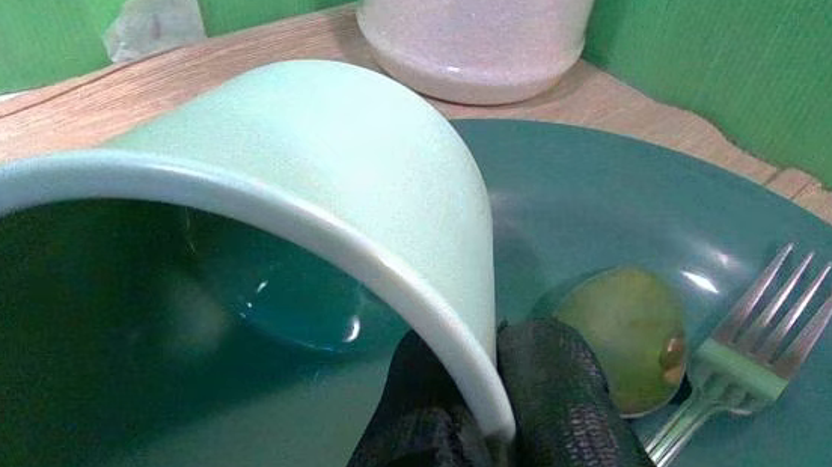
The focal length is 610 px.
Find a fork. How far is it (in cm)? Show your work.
Location: (742, 369)
Opposite edges: (711, 334), (780, 392)
Size in the image = √((780 - 711)² + (392 - 334)²) = 90 px
True size ≈ 2.2 cm
Depth = focal length · true size / size in the image = 610 · 2.2 / 90 = 14.9 cm
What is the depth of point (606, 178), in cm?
18.9
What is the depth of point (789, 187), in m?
0.237
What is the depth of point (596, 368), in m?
0.075
